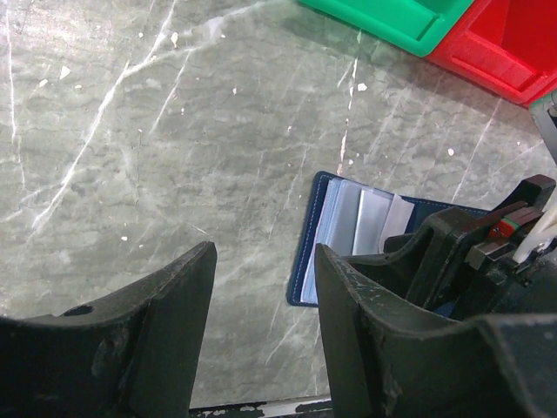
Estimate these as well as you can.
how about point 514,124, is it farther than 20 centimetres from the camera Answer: Yes
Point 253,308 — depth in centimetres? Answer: 25.2
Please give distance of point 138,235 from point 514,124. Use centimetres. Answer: 37.2
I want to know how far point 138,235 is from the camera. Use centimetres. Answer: 21.7
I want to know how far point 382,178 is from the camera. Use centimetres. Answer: 28.7
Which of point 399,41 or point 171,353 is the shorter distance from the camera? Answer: point 171,353
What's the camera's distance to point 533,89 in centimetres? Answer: 29.0
